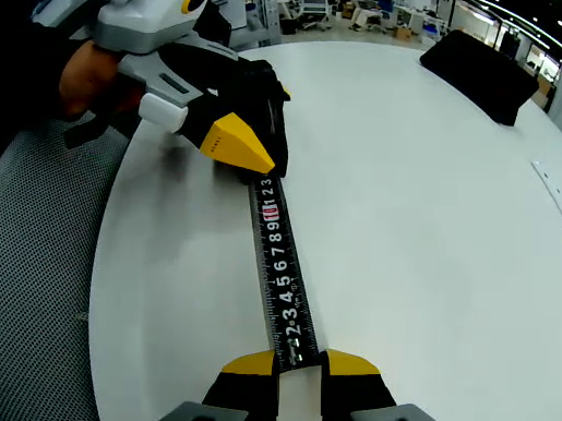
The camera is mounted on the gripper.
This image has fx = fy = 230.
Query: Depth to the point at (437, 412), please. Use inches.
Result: I'd say 2.9in.
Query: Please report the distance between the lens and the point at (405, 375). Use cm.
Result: It's roughly 9.4cm from the lens.
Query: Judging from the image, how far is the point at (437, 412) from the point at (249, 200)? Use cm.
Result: I'd say 20.6cm.
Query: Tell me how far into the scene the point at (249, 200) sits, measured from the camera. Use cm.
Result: That's 18.1cm.
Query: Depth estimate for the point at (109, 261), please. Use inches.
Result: Somewhere near 6.6in.
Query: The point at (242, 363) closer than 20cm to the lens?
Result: yep
